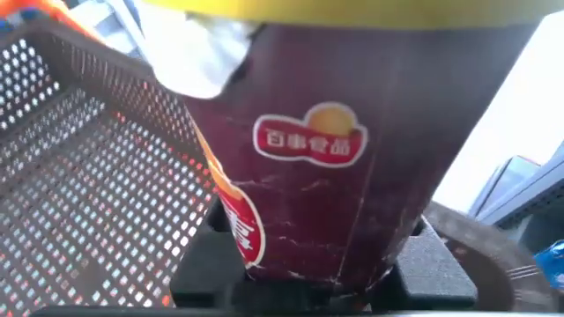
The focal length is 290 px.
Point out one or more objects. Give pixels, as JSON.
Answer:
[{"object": "basket mesh", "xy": [79, 176]}]

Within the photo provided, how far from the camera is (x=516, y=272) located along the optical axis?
0.156m

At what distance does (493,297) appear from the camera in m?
0.166

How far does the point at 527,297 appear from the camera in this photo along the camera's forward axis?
15.1cm
